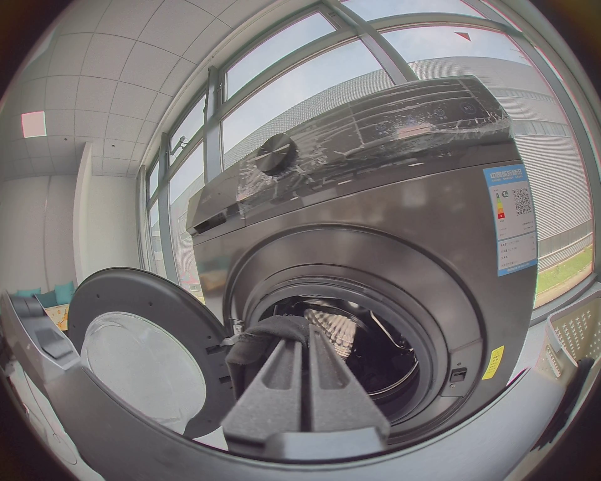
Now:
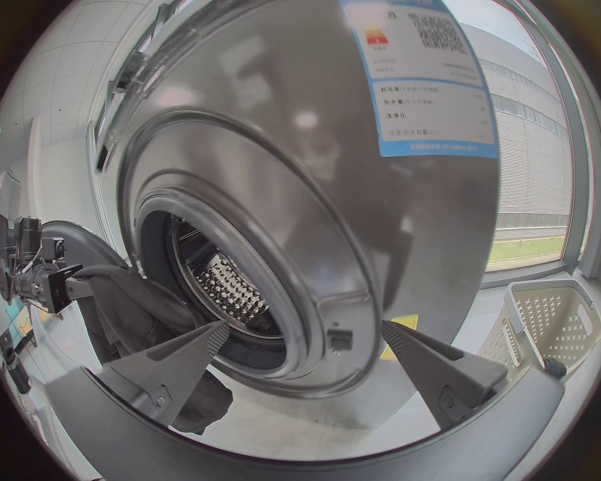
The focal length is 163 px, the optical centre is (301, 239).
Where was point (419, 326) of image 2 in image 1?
[503, 353]
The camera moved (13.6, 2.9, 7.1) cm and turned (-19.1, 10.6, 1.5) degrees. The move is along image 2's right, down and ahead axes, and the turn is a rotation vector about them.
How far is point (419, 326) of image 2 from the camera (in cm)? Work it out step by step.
In image 1: (503, 353)
Lens distortion: too large to triangulate
Depth ≈ 8.5 cm
